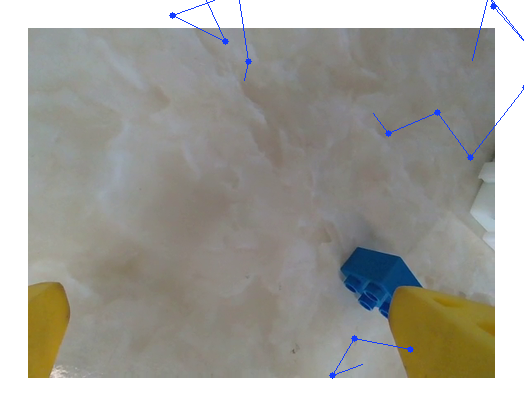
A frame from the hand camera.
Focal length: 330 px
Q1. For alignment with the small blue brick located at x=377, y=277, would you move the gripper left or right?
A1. right

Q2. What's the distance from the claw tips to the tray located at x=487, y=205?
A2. 23.2 centimeters

